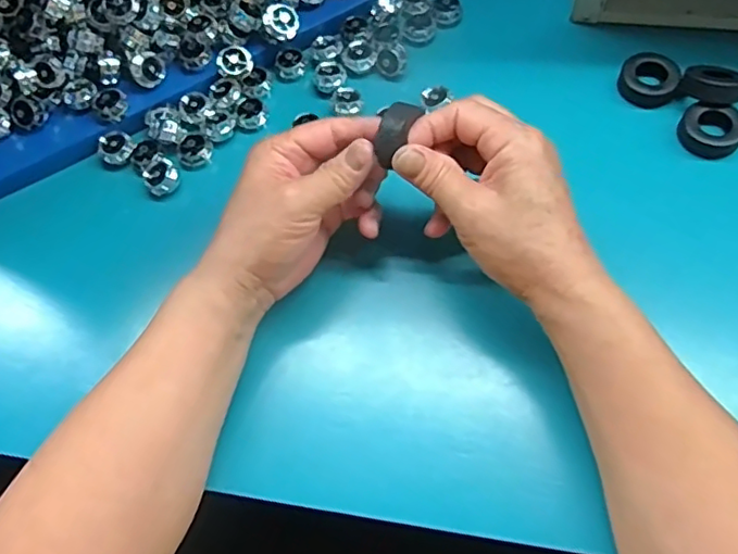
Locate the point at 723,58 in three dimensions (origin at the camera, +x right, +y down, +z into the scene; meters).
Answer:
(0.255, -0.159, 0.461)

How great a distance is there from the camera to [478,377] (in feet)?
1.235

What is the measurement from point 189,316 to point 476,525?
18.4 centimetres

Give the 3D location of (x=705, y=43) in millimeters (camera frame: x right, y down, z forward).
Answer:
(247, -172, 468)

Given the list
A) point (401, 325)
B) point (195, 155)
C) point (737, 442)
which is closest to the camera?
point (737, 442)

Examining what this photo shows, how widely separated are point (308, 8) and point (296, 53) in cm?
4.1

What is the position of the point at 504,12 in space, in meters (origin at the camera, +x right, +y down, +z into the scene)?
(0.107, -0.210, 0.493)

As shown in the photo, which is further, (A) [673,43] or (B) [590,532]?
(A) [673,43]

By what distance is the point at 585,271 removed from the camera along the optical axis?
317 millimetres

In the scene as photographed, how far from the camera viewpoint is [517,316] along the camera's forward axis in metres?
0.385

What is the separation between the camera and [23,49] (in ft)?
1.543

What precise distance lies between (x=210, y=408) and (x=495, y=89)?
0.989 ft

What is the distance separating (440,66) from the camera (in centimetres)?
47.7

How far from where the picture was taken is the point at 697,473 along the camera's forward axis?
292mm

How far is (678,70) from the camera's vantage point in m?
0.440

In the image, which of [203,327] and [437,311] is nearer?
[203,327]

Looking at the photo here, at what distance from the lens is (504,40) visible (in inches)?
18.90

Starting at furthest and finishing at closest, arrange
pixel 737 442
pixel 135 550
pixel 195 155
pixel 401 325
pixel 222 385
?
pixel 195 155 → pixel 401 325 → pixel 222 385 → pixel 135 550 → pixel 737 442

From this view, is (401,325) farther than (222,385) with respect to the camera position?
Yes

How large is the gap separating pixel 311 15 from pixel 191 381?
0.977 feet

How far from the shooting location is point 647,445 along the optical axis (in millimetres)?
302

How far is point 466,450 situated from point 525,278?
104 millimetres

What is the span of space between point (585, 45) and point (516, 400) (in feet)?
0.904
